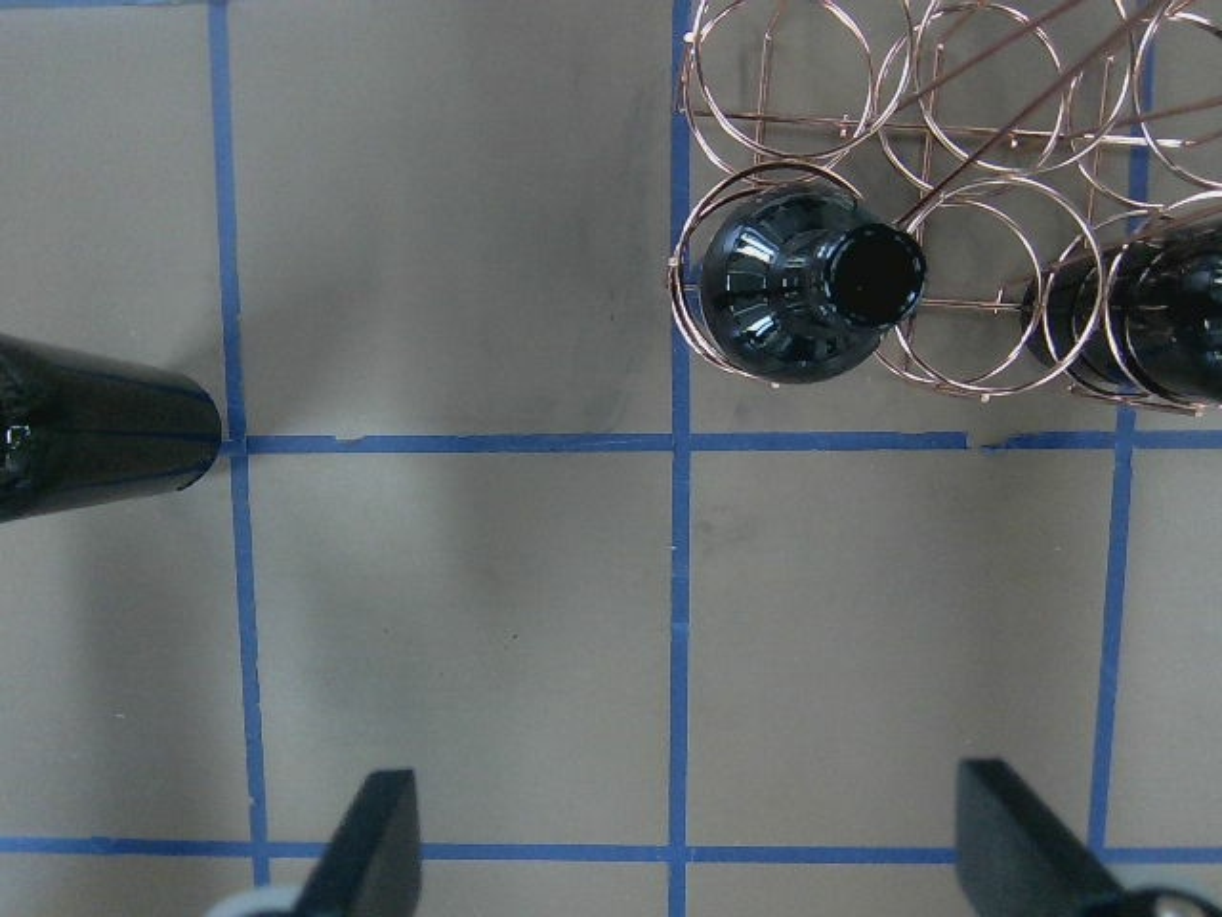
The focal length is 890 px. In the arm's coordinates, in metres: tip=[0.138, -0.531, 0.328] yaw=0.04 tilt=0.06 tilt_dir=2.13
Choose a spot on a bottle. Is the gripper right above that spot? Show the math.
Bottle: pixel (808, 277)
Going straight down, the gripper lands at: (657, 527)
Error right in the picture ≈ 0.040 m
Error up in the picture ≈ 0.100 m
Picture right, in the arm's axes = (cos(yaw), sin(yaw)) = (cos(0.04), sin(0.04)) = (0.999, 0.040)
Picture up, in the arm's axes = (-sin(yaw), cos(yaw)) = (-0.040, 0.999)
Move = error right * picture right + error up * picture up = 0.040 * (0.999, 0.040) + 0.100 * (-0.040, 0.999) = (0.036, 0.102) m
Goal = tip + move = (0.138, -0.531) + (0.036, 0.102) = (0.174, -0.429) m
Length of the move = sqrt(0.036^2 + 0.102^2) = 0.108 m
Lined up (within 0.02 m)? 0.108 >= 0.02, so no
